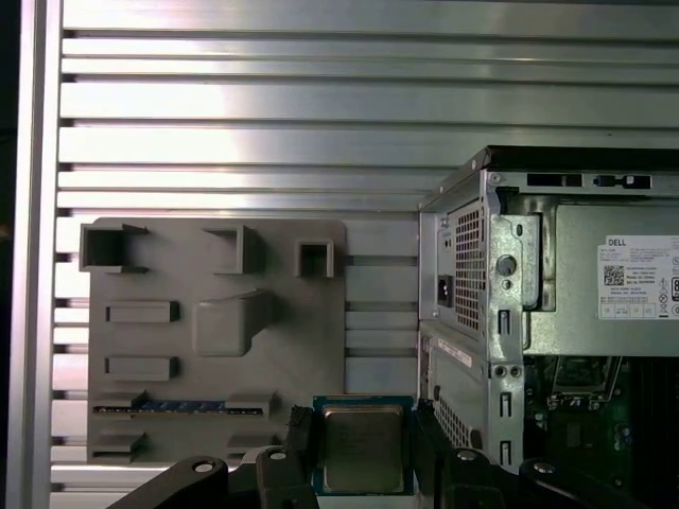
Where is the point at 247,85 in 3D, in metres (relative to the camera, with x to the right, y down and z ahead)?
(-0.082, -0.155, 0.370)

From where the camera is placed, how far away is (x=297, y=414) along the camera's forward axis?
0.144 metres

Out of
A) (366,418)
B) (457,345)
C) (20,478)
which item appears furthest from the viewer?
(20,478)

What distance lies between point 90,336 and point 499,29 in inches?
17.69

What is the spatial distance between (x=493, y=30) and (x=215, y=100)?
25.7 cm

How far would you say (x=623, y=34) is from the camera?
0.375 m

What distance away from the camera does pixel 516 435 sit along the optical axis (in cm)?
19.2

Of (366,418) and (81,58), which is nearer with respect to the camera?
(366,418)

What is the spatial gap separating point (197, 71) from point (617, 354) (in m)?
0.379

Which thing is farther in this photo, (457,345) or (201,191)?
(201,191)

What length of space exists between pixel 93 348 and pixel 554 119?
45.0 cm

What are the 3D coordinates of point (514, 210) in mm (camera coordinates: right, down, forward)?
(82, -23, 198)

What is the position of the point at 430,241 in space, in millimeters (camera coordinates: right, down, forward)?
(77, -16, 357)

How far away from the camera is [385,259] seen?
1.204 ft

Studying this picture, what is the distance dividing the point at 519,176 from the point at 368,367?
0.219m

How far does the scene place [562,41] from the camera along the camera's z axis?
0.374 metres

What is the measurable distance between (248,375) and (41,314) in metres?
0.190

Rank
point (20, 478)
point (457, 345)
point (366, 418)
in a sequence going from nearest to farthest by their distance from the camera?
1. point (366, 418)
2. point (457, 345)
3. point (20, 478)

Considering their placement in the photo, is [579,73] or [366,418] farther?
[579,73]

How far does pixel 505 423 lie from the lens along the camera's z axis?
192 mm

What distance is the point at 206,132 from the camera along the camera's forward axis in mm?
369

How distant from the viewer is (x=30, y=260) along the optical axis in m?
0.364

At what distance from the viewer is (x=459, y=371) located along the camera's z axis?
240mm
